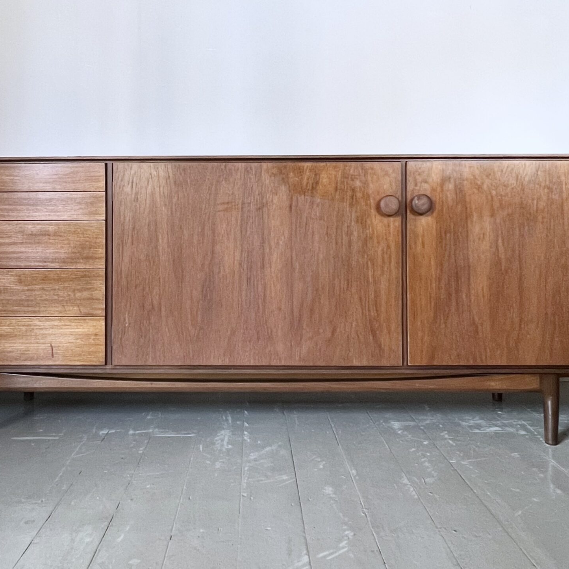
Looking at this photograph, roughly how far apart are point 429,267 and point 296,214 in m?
0.32

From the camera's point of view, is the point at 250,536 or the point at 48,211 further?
the point at 48,211

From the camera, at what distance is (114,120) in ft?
6.57

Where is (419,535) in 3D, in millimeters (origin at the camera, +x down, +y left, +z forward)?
(397, -216, 1107)

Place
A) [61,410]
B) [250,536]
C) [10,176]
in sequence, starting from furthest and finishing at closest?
1. [61,410]
2. [10,176]
3. [250,536]

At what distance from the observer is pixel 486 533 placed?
1114mm

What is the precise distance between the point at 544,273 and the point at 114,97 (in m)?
1.34

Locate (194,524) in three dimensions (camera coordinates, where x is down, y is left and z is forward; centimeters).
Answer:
(39, 15, 114)

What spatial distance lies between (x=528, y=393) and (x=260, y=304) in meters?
1.04

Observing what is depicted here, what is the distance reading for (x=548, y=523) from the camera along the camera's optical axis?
1.15 meters

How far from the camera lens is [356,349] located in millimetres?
1486

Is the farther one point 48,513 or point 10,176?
point 10,176

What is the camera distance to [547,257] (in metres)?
1.47

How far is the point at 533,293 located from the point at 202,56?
120 centimetres

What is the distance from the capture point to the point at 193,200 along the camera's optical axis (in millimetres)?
1460

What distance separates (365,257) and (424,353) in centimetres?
25

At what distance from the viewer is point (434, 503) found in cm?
124

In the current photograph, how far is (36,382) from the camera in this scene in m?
1.51

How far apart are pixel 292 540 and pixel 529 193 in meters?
0.88

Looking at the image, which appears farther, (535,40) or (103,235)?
(535,40)

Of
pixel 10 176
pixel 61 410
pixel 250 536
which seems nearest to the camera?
pixel 250 536

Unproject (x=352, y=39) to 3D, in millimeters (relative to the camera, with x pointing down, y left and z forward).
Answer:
(-768, -213, 2004)

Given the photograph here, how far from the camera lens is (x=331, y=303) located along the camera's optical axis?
1476mm
